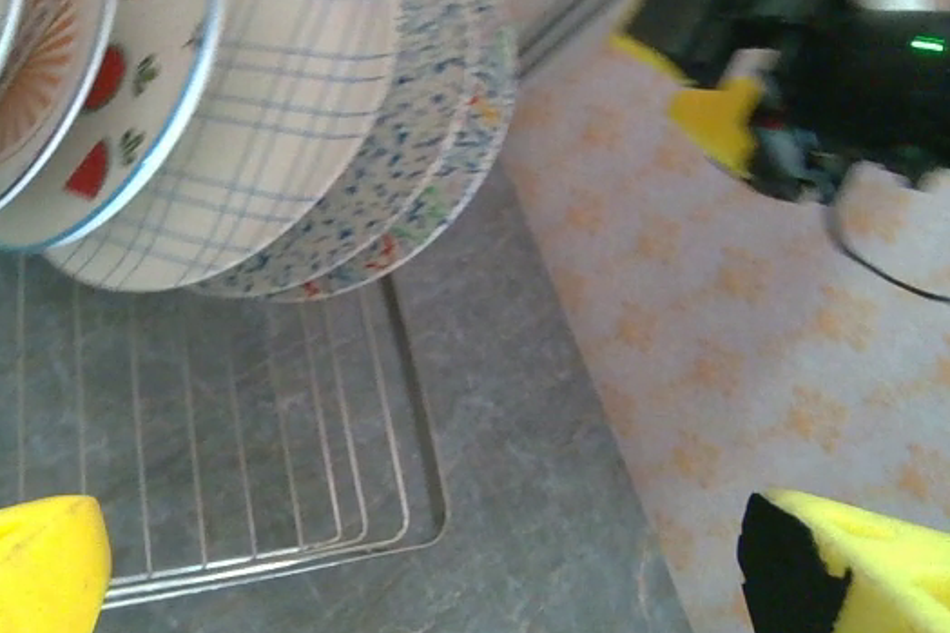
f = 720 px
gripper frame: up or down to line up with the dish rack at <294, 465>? down
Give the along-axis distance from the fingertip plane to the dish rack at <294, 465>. roughly 295 millimetres
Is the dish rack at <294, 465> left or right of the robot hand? left
